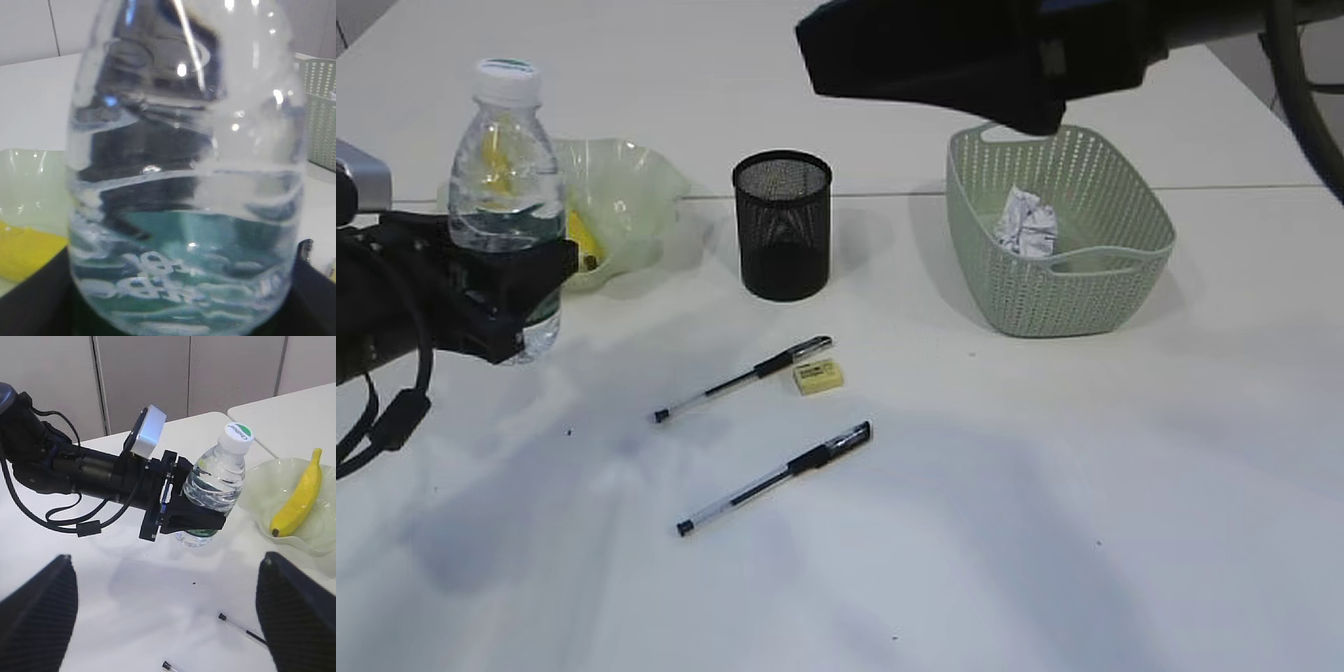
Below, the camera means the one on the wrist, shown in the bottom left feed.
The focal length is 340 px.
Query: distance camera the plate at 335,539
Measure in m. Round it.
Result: roughly 0.56 m
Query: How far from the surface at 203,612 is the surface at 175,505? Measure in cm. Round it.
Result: roughly 19 cm
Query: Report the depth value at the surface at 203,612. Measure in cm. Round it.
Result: roughly 49 cm
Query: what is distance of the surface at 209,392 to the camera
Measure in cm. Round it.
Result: roughly 157 cm
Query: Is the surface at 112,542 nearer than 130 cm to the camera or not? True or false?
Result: true
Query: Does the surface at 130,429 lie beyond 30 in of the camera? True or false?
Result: true
